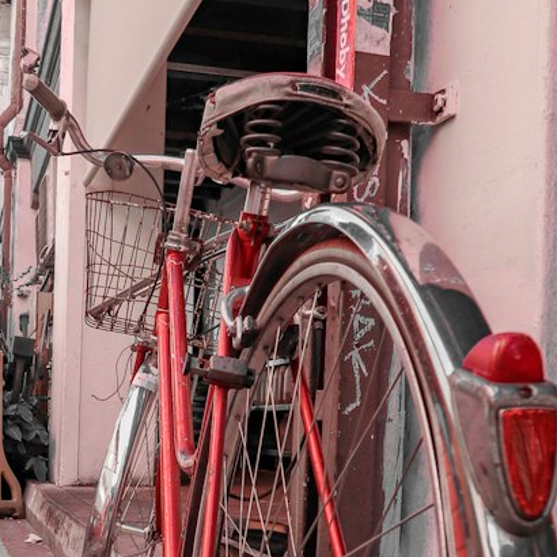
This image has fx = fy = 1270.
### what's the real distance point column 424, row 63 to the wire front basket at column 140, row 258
approximately 0.81 meters

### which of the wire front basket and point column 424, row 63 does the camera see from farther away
the wire front basket

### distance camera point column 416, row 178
approximately 2.28 meters

